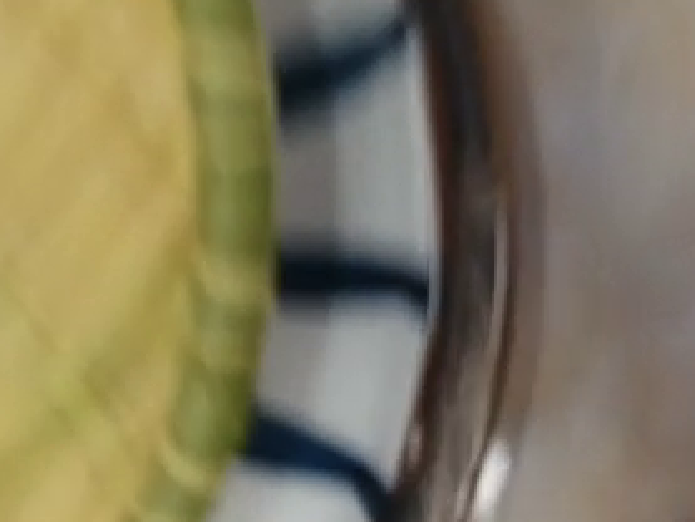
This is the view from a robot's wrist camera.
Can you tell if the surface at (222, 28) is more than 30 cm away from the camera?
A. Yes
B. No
B.
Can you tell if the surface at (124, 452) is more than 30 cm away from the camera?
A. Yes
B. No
B.
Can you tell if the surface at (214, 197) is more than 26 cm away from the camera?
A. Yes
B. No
B.
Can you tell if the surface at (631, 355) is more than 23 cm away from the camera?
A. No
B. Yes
A.
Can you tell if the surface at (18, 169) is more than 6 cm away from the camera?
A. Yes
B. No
A.
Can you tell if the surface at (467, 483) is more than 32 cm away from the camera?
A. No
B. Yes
A.
